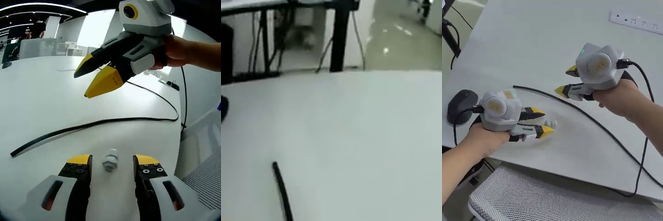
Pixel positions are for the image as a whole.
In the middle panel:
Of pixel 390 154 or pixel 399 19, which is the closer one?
pixel 390 154

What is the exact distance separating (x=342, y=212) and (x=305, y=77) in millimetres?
262

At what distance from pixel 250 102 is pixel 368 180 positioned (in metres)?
0.212

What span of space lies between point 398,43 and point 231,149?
304.5cm

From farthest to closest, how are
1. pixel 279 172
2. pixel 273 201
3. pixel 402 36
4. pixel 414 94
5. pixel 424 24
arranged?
pixel 424 24, pixel 402 36, pixel 414 94, pixel 279 172, pixel 273 201

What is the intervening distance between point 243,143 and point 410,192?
0.215 metres

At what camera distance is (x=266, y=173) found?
0.249 meters

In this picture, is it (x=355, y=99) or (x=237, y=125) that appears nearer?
(x=237, y=125)

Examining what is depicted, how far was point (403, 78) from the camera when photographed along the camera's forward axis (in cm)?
46.8

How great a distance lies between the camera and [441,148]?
31.9 cm

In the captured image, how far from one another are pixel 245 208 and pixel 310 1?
30.6 cm

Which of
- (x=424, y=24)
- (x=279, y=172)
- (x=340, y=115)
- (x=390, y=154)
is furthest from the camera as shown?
(x=424, y=24)

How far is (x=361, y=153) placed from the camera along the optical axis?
293mm

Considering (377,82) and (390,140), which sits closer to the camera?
(390,140)

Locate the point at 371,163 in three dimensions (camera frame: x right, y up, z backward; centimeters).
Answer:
(5.0, -6.4, -28.1)

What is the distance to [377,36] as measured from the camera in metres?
3.081

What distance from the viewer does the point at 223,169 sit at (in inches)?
9.66

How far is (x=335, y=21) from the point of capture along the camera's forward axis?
20.86 inches

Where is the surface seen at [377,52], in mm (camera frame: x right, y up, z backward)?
(527, 671, -2599)

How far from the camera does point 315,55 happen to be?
6.825 ft

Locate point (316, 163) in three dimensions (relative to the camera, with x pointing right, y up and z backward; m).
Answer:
(-0.017, -0.062, -0.271)

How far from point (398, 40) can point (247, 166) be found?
3.185 metres

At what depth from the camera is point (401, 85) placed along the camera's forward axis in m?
0.444
